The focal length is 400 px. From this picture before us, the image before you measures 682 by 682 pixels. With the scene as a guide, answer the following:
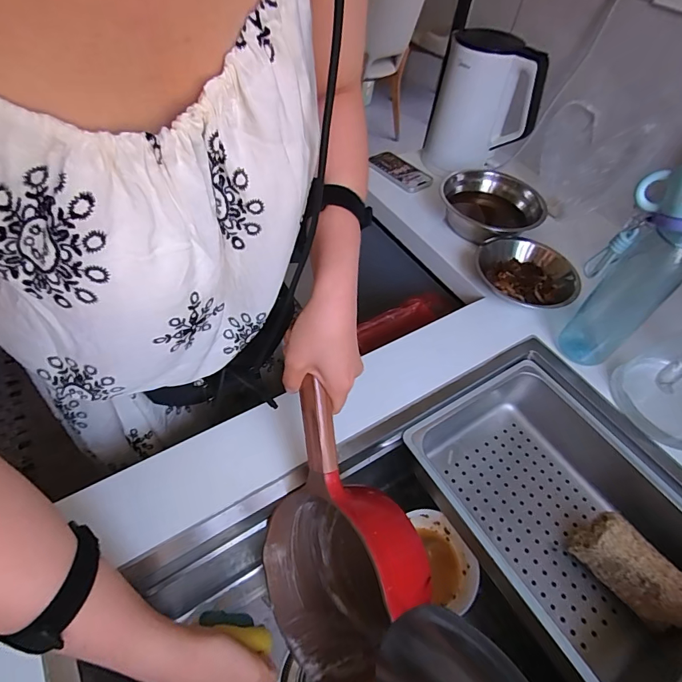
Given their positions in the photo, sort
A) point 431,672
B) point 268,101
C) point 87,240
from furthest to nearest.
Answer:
point 268,101 > point 87,240 > point 431,672

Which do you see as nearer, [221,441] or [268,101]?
[268,101]

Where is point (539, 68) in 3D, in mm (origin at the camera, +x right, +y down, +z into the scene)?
(351, -482, 709)

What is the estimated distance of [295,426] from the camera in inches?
19.13

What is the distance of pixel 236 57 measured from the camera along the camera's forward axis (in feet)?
0.699

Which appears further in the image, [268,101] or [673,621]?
[673,621]

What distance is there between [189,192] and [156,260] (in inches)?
1.75

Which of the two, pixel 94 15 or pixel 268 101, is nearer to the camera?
pixel 94 15

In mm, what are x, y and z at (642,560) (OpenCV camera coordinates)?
(354, 258, 471)

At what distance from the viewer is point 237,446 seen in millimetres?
460

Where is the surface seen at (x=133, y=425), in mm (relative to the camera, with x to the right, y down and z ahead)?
(-270, 110, 521)

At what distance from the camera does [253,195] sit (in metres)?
0.267

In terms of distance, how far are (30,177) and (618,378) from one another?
0.676m

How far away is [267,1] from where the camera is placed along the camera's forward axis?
0.205 meters

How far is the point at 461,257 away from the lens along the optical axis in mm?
714

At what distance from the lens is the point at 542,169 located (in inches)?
33.14

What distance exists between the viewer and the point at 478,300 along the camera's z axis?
2.236 ft

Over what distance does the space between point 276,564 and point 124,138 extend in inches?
18.24

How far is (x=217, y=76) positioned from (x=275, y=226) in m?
0.102

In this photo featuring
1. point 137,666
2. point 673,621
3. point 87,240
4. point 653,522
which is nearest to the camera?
point 87,240

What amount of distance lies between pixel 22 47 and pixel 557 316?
66.6 cm

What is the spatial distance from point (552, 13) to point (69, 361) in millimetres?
1023

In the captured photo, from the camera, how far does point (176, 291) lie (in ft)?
0.887
